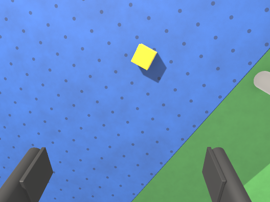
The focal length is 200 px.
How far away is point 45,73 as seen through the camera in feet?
1.49

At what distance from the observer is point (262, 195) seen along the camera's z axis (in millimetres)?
1174

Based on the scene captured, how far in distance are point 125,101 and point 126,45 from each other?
11.7cm

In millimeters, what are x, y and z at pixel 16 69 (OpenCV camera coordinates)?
(-267, -71, 465)

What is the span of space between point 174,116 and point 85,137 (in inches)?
8.77

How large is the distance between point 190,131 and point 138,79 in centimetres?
16.3

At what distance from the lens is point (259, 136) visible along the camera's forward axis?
106.9 centimetres

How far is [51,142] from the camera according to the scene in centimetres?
51.1

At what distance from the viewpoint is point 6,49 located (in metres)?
0.46

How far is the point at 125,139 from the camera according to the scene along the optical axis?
18.53 inches

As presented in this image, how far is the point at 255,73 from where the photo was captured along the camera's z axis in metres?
0.98

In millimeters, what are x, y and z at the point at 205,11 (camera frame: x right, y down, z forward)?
(128, -162, 362)

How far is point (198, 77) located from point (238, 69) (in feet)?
0.26

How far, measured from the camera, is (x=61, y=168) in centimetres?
53.0
